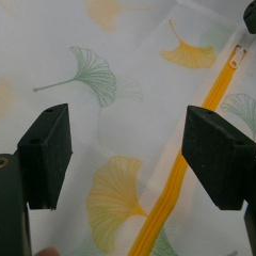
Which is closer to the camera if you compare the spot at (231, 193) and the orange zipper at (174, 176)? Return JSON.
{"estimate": "spot at (231, 193)"}
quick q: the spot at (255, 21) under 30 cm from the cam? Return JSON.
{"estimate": true}
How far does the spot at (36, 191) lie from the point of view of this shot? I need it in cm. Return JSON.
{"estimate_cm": 7.7}
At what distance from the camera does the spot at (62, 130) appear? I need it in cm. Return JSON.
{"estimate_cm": 9.3}
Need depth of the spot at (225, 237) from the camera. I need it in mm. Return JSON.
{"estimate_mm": 145}
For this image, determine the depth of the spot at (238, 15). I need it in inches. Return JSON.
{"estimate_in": 10.0}
